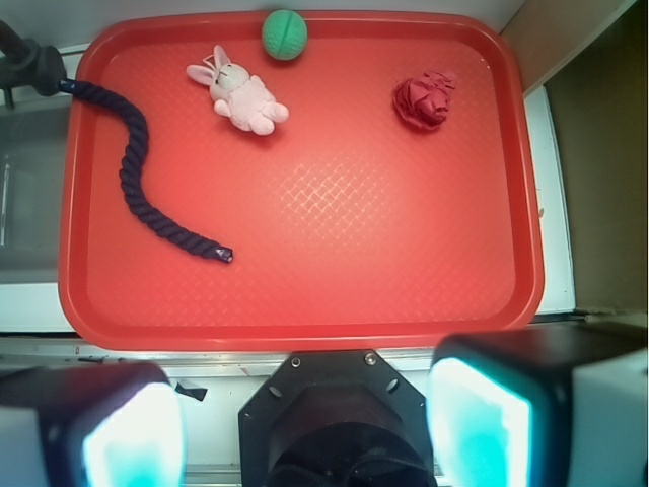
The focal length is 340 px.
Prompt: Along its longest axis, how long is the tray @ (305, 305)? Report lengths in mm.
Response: roughly 402 millimeters

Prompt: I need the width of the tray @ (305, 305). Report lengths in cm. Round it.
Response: roughly 25 centimeters

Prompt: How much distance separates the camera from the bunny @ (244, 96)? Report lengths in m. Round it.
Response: roughly 0.26 meters

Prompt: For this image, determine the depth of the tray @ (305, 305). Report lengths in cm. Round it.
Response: roughly 28 centimeters

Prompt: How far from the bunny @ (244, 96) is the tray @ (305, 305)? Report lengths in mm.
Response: roughly 177 millimeters

